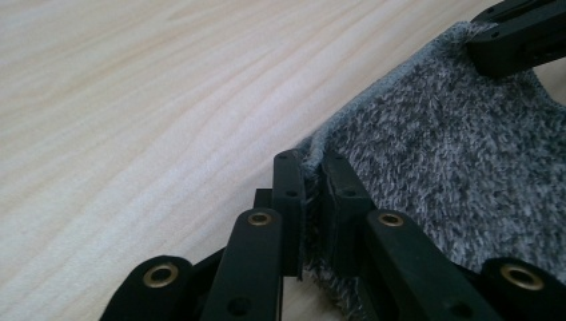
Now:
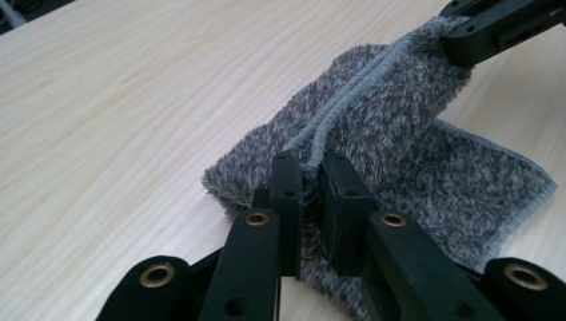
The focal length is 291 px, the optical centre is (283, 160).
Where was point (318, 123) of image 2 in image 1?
moved
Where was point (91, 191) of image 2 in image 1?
[111, 193]
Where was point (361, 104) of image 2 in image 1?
moved
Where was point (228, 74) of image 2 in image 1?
[328, 36]
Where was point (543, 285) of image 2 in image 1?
on the gripper
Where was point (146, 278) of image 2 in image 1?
on the gripper
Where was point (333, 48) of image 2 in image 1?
hidden
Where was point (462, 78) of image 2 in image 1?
moved
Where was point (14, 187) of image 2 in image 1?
out of view
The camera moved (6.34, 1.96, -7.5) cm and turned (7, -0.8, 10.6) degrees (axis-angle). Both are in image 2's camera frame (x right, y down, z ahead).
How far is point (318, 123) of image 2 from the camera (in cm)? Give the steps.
Same point in image 1: it moved, so can't triangulate
Estimated depth ≈ 10.5 cm
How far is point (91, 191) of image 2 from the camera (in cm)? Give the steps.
Same point in image 1: (111, 193)
Lens distortion: small
With the camera's turn undone = (111, 193) rotated by (-7, 0.8, -10.6) degrees = (124, 261)
Disparity in y = 261 - 191 = 70 px
Pixels from centre = 261 - 160 = 101 px
Depth = (focal length · move down - pixels from centre · move ahead) / disparity = (291 · 1.96 - 101 · (-7.5)) / 70 = (570.36 - (-757.5)) / 70 = 1327.86 / 70 = 19.0 cm
